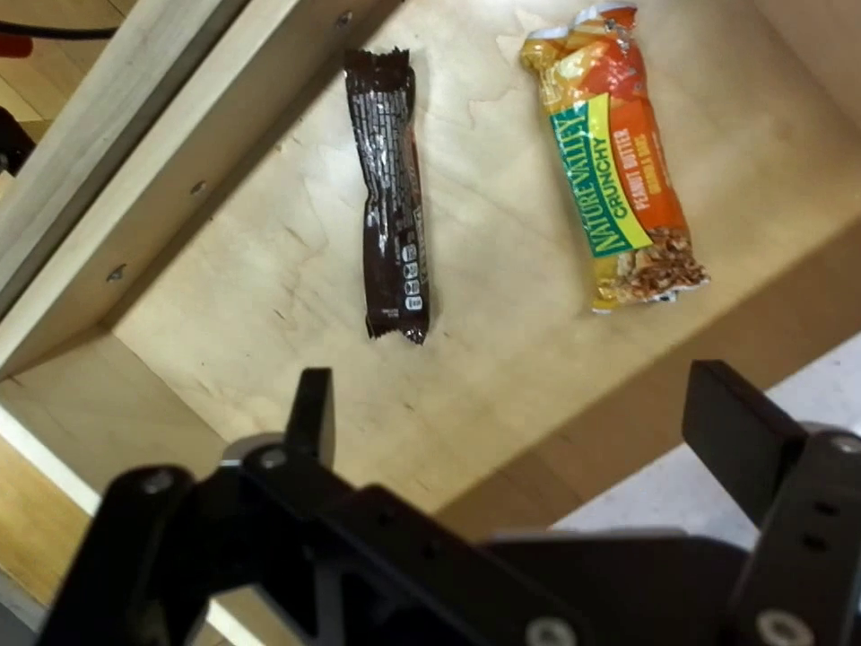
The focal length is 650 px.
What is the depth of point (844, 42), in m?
0.22
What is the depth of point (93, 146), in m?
0.23
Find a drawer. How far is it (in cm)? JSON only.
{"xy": [265, 278], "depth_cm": 35.0}
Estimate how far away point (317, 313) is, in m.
0.35
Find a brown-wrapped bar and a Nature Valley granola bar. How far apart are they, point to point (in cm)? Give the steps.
Brown-wrapped bar: at (395, 197), depth ≈ 28.8 cm
Nature Valley granola bar: at (619, 170), depth ≈ 27.2 cm
Difference across the image ≈ 9.3 cm
Depth difference = 28.8 - 27.2 = 1.6 cm
Total distance = sqrt(difference across the image^2 + depth difference^2) = sqrt(9.3^2 + 1.6^2) = 9.4 cm
